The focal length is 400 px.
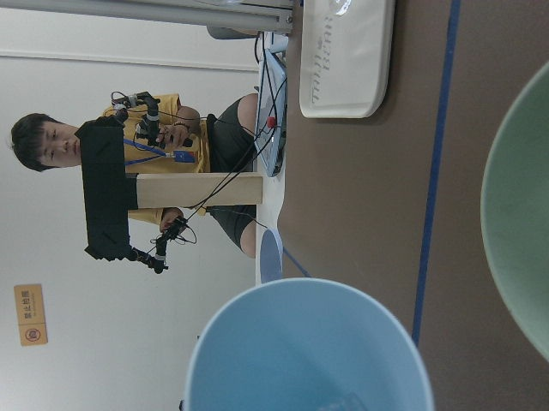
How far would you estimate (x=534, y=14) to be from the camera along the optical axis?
8.76 inches

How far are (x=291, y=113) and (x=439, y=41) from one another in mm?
368

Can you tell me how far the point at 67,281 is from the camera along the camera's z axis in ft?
7.854

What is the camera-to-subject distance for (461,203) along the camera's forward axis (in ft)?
0.931

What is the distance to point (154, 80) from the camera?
236.7 centimetres

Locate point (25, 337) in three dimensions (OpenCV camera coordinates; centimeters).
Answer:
(-149.9, 78.3, 238.4)

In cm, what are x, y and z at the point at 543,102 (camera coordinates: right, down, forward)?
(11.2, -4.4, 16.5)

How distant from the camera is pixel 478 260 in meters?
0.270

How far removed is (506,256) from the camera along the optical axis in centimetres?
18.4

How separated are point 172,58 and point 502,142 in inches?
96.30

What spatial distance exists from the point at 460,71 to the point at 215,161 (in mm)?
1425

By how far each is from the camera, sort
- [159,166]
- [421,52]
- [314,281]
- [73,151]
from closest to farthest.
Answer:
[314,281], [421,52], [73,151], [159,166]

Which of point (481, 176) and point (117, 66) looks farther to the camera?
point (117, 66)

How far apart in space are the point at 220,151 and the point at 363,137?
123.0 centimetres

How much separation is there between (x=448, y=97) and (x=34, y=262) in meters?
2.589

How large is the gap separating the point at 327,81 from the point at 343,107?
0.216 feet

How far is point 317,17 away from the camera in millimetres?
521

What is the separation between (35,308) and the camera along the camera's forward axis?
7.775ft

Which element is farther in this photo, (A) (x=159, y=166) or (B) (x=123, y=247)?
(A) (x=159, y=166)

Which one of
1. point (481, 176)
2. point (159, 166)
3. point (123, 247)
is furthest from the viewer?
point (159, 166)

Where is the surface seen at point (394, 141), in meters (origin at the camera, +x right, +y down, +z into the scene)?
(0.108, -0.060, 0.363)

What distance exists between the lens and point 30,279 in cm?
234.2

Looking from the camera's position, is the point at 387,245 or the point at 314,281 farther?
the point at 387,245
